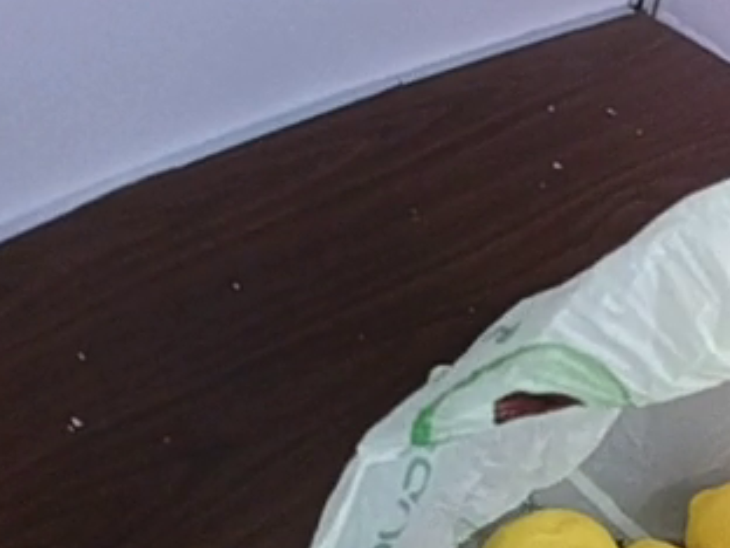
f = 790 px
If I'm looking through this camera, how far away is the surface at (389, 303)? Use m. 0.508 m
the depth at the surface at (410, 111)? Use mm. 665 mm
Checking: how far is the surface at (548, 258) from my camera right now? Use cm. 54.3 cm
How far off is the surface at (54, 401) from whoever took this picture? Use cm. 43.9 cm
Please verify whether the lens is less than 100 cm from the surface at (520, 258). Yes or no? yes
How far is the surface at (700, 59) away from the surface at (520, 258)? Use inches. 16.3 in
